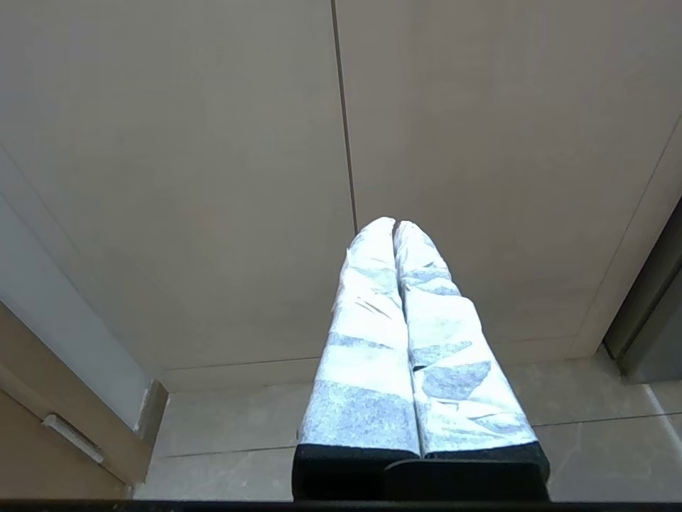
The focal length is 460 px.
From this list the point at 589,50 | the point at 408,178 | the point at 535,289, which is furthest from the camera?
the point at 535,289

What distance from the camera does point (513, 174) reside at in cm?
64.8

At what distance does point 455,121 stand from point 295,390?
2.173 feet

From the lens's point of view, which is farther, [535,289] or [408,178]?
[535,289]

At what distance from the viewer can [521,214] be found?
0.700 metres

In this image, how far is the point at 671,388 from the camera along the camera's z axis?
3.061ft

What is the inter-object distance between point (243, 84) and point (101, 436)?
59.6 centimetres

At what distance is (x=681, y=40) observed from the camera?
52.4 cm

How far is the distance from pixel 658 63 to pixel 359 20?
0.366m

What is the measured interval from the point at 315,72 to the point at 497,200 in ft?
1.069

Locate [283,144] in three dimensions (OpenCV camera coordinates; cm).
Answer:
(-7.4, -14.2, 59.5)

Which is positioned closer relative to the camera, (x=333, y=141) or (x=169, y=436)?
(x=333, y=141)

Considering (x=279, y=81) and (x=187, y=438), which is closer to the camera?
(x=279, y=81)

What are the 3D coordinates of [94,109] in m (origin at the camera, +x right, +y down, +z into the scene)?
(-0.287, -0.171, 0.541)

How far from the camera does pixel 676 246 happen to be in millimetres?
742

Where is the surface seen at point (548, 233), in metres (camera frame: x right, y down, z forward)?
(0.333, -0.036, 0.732)

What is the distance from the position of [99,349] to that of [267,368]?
319 millimetres

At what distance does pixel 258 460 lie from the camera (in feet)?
2.922

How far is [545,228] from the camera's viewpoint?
0.724m

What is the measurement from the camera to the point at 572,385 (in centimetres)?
95.9

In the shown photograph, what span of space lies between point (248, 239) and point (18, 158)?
30.4 cm

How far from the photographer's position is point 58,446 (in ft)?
2.156

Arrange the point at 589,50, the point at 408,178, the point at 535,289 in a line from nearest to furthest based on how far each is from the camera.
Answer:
the point at 589,50, the point at 408,178, the point at 535,289
